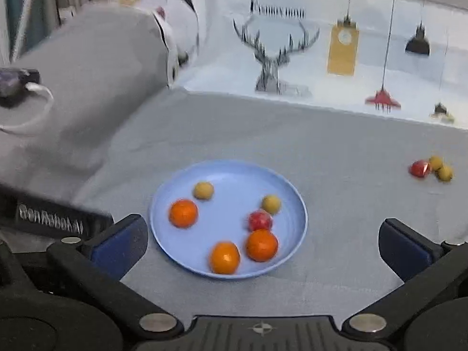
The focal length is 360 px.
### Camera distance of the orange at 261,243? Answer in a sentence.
From the look of it, the orange at 261,243 is 39.6 centimeters from the camera.

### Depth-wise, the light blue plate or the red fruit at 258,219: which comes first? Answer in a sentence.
Out of the light blue plate and the red fruit at 258,219, closest to the camera is the red fruit.

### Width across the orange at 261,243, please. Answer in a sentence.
A grasp on the orange at 261,243 requires a jaw opening of about 3.7 centimeters.

